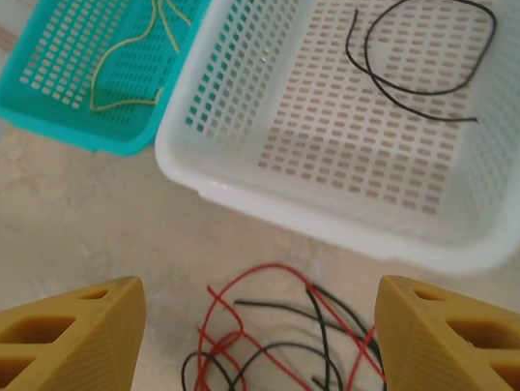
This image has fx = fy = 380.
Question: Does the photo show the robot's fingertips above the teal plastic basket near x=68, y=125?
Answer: no

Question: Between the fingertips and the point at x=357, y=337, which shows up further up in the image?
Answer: the fingertips

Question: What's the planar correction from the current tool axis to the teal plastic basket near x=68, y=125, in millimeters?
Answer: left: 198 millimeters, then down: 73 millimeters

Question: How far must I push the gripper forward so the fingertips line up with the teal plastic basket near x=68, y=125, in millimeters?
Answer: 289 millimeters

